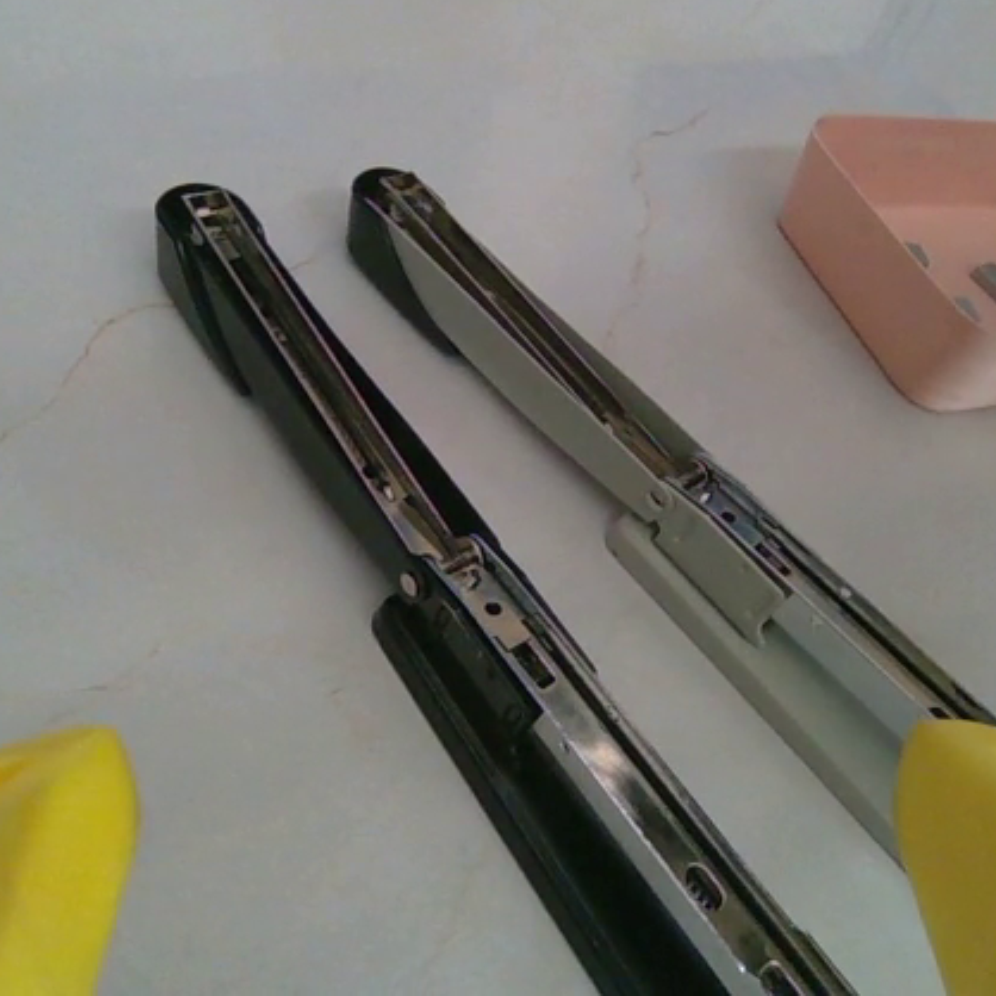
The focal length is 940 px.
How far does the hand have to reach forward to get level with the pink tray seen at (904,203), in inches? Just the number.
14.3

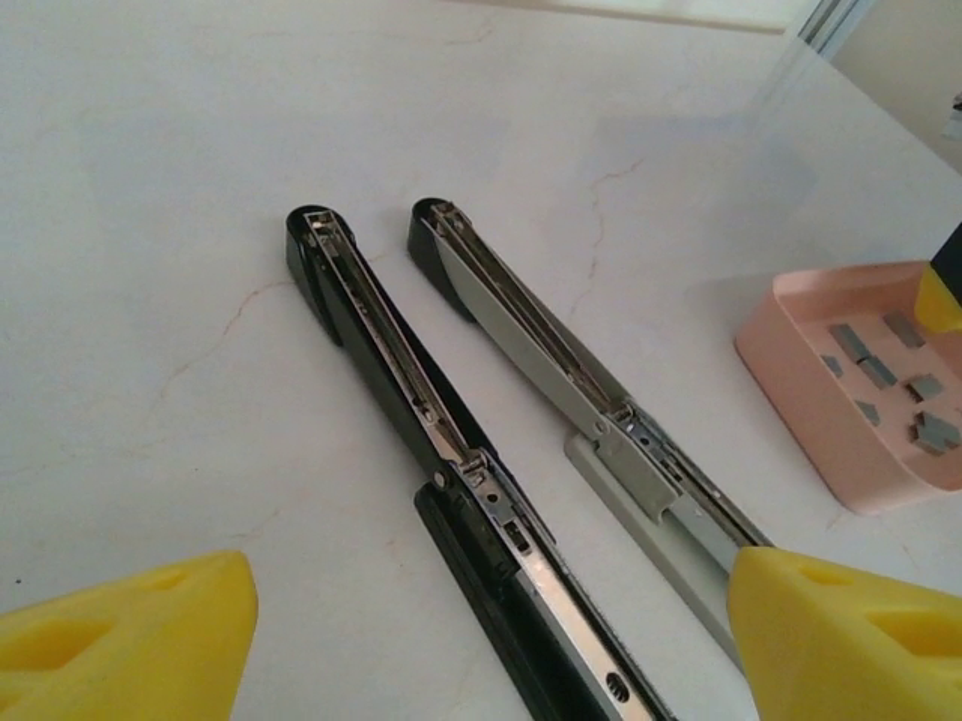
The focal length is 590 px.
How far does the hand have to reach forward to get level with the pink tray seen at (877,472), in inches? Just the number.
5.9

